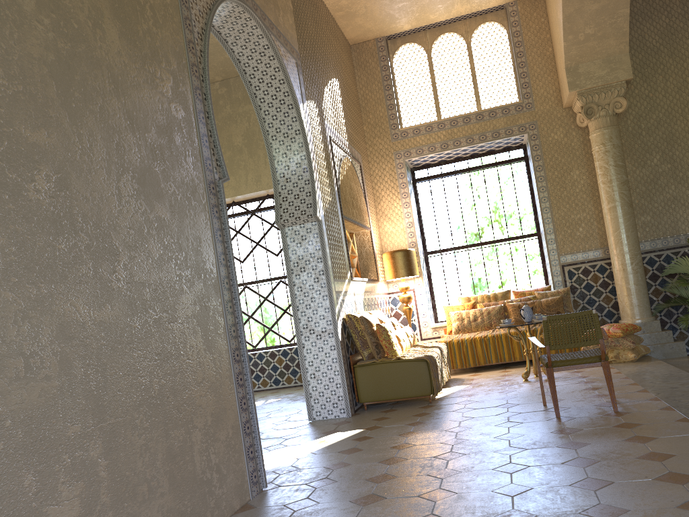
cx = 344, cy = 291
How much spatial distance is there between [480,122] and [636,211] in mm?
3902

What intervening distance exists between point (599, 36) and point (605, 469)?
384 inches

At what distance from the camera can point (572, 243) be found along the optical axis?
43.0 feet

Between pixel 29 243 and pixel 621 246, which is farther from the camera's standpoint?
pixel 621 246

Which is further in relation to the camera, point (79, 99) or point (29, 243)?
point (79, 99)

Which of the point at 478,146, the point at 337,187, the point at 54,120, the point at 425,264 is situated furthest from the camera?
the point at 425,264

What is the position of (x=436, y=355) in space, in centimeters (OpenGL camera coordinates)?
(156, -109, -1011)

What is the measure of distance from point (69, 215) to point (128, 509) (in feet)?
6.38

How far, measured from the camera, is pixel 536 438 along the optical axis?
624 cm

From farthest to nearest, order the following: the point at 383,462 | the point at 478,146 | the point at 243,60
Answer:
the point at 478,146
the point at 243,60
the point at 383,462

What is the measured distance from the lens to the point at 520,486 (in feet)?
15.8

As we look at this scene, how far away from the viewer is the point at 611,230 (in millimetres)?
12128

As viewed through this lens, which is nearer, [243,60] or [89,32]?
[89,32]

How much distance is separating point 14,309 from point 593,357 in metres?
6.23

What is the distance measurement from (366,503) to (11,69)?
159 inches

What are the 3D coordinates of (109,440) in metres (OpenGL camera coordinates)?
(-1.51, -0.96, -3.83)

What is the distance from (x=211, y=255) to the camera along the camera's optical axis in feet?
18.4

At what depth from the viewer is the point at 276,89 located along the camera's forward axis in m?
9.02

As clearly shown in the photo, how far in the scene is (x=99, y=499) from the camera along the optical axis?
366cm

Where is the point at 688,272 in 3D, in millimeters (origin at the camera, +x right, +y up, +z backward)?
(6676, 378, -11557)

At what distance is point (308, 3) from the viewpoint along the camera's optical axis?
10.9m

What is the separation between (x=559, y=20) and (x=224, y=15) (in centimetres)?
731

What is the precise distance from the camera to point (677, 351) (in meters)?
11.4
